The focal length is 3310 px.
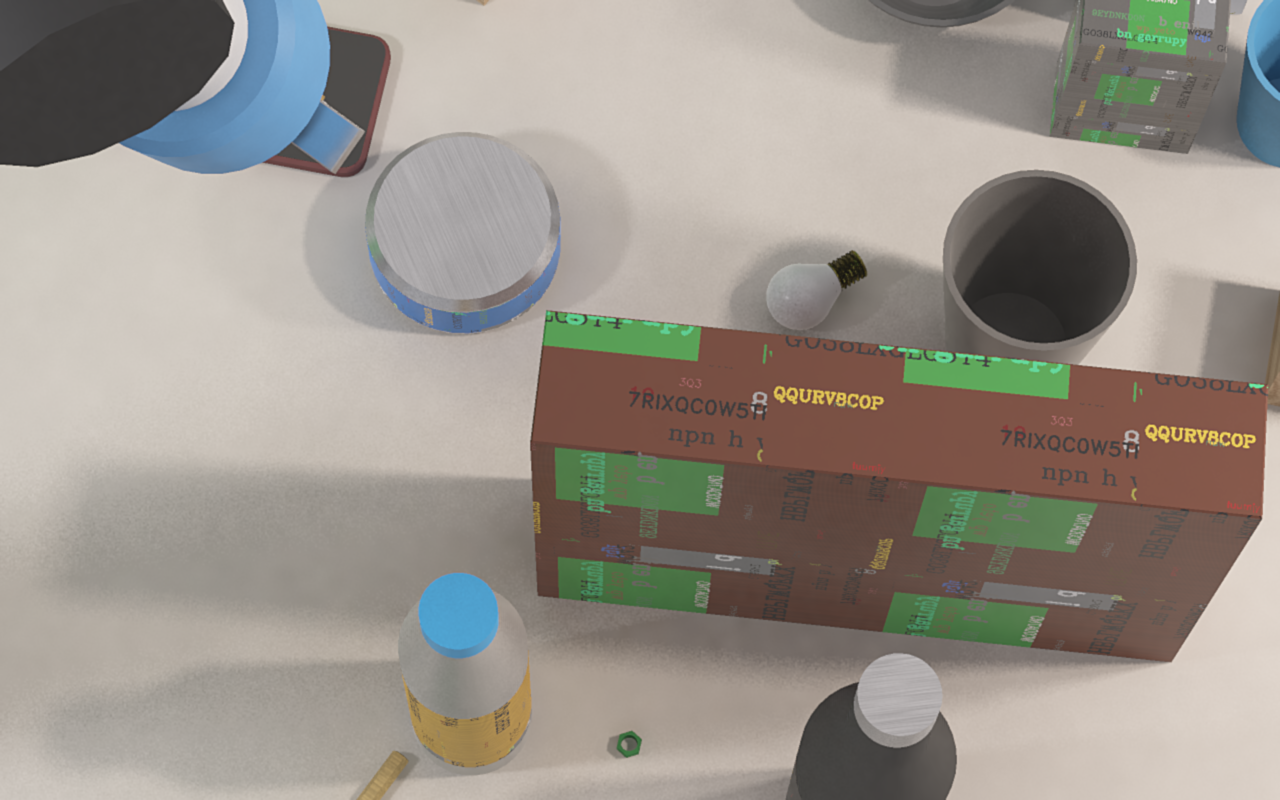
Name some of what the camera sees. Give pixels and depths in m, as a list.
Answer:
- box (1139, 71): 1.421 m

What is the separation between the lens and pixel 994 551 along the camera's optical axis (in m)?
1.29

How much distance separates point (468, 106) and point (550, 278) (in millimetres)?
96

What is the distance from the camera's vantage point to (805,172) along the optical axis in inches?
58.54

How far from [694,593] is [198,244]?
10.94 inches

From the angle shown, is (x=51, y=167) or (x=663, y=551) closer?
(x=663, y=551)

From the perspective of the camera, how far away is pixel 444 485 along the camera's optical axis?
4.706 feet

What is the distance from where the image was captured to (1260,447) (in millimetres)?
1230

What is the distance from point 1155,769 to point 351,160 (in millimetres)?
442

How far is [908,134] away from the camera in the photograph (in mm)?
1494

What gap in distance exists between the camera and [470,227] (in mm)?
1437

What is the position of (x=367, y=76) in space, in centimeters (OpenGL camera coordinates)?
(-12.3, 14.6, -149.0)

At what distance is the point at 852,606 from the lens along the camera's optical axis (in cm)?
138.3

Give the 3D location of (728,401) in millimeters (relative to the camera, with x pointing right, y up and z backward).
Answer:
(33, -1, -1233)

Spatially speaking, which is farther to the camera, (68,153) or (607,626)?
(607,626)

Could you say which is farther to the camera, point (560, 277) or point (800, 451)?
point (560, 277)

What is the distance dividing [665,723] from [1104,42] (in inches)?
13.51

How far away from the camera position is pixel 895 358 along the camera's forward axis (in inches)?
48.82
